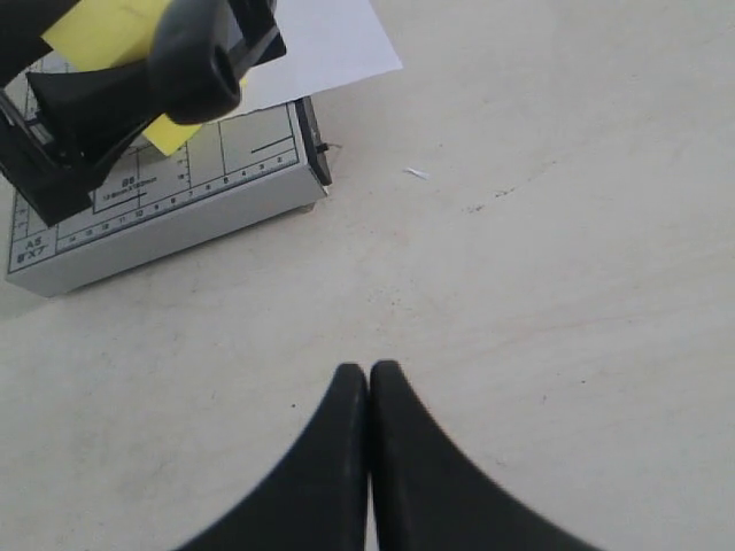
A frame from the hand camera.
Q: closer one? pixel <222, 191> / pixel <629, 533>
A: Pixel <629, 533>.
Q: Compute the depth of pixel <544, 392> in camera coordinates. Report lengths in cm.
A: 24.0 cm.
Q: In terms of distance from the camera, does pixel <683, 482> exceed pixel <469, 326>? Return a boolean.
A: False
